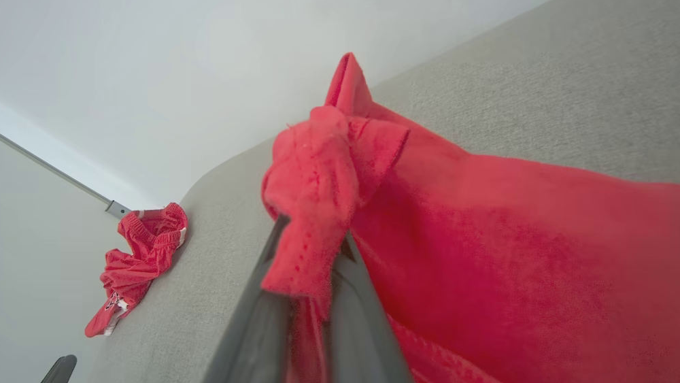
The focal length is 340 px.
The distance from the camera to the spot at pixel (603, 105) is 8.3 inches.
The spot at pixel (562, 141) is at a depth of 8.3 inches.
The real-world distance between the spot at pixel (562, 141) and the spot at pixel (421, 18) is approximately 13.6 inches.
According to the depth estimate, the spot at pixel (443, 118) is 12.1 inches from the camera.
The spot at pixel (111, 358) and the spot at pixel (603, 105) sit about 24.7 inches from each other.
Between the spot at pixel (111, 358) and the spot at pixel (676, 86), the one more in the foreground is the spot at pixel (676, 86).
